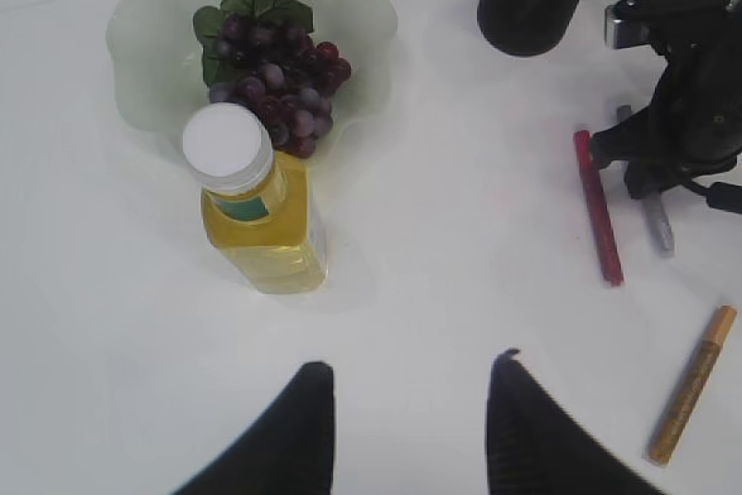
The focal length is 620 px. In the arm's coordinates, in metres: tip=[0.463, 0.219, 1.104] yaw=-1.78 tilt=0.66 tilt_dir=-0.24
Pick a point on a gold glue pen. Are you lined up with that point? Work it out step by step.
Gold glue pen: at (692, 383)
Going straight down, the gripper lands at: (390, 422)
Gap right in the image ~ 0.214 m
Gap up in the image ~ 0.030 m
Image right, in the arm's axes = (cos(yaw), sin(yaw)) = (cos(-1.78), sin(-1.78)) = (-0.208, -0.978)
Image up, in the arm's axes = (-sin(yaw), cos(yaw)) = (0.978, -0.208)
Move = gap right * image right + gap up * image up = 0.214 * (-0.208, -0.978) + 0.030 * (0.978, -0.208) = (-0.015, -0.216) m
Goal = tip + move = (0.463, 0.219) + (-0.015, -0.216) = (0.448, 0.003) m
Distance to move = sqrt((-0.015)**2 + (-0.216)**2) = 0.217 m
Lined up (within 0.02 m)? 0.217 >= 0.02, so no
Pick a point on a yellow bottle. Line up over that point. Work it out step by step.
Yellow bottle: at (254, 206)
Going straight down, the gripper lands at: (390, 422)
Gap right in the image ~ -0.074 m
Gap up in the image ~ 0.105 m
Image right, in the arm's axes = (cos(yaw), sin(yaw)) = (cos(-1.78), sin(-1.78)) = (-0.208, -0.978)
Image up, in the arm's axes = (-sin(yaw), cos(yaw)) = (0.978, -0.208)
Move = gap right * image right + gap up * image up = -0.074 * (-0.208, -0.978) + 0.105 * (0.978, -0.208) = (0.118, 0.051) m
Goal = tip + move = (0.463, 0.219) + (0.118, 0.051) = (0.581, 0.270) m
Distance to move = sqrt(0.118**2 + 0.051**2) = 0.129 m
Lined up before the move (within 0.02 m)? 0.129 >= 0.02, so no
